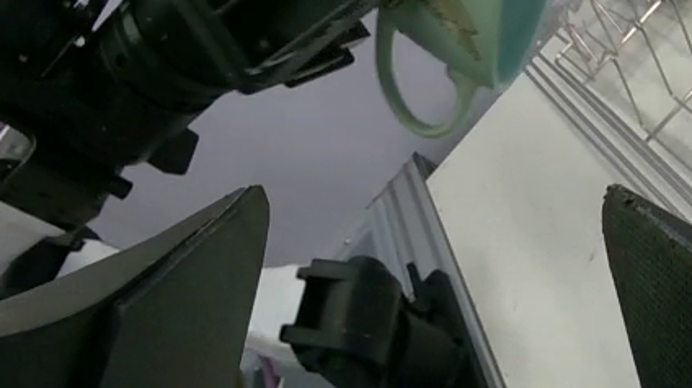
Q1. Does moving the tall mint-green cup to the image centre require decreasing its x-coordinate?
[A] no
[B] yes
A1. [B]

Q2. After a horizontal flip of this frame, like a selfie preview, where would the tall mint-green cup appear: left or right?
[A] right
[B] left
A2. [B]

